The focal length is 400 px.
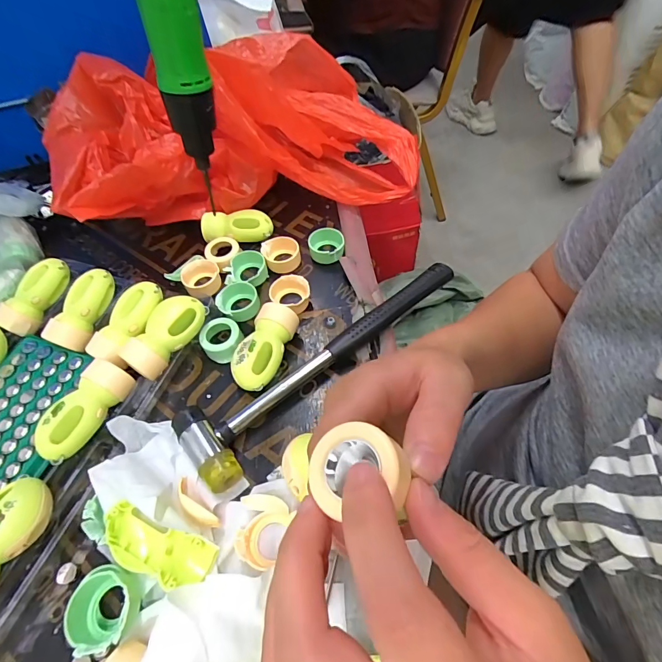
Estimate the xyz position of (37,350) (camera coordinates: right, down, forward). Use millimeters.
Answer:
(-237, 15, 320)

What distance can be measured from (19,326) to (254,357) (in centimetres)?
20.6

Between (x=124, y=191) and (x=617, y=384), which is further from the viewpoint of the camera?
(x=124, y=191)

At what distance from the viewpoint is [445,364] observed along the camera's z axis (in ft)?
0.591

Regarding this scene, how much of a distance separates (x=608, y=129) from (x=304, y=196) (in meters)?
1.596

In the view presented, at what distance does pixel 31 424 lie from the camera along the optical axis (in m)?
0.285

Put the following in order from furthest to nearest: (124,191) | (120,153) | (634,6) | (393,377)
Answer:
(634,6), (120,153), (124,191), (393,377)

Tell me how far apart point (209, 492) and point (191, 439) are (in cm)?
3.6

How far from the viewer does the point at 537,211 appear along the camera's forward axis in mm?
1471

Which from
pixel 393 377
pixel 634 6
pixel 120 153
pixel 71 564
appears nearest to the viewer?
pixel 393 377

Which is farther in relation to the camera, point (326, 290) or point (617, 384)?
point (326, 290)

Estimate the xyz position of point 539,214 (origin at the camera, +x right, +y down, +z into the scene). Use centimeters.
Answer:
(77.0, -43.0, 146.2)

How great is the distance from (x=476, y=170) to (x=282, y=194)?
1370 millimetres

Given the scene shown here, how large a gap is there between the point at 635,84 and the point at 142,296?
1797 millimetres

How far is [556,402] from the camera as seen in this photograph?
24.1cm

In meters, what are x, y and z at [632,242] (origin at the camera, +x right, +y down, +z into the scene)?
(0.138, -0.041, 0.182)

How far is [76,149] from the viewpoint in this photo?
342mm

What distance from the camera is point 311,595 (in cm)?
11.3

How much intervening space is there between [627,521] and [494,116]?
6.418ft

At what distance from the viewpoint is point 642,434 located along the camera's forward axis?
0.166m

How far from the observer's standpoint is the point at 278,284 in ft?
1.156

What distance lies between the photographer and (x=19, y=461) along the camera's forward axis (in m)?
0.269

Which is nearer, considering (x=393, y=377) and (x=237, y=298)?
(x=393, y=377)
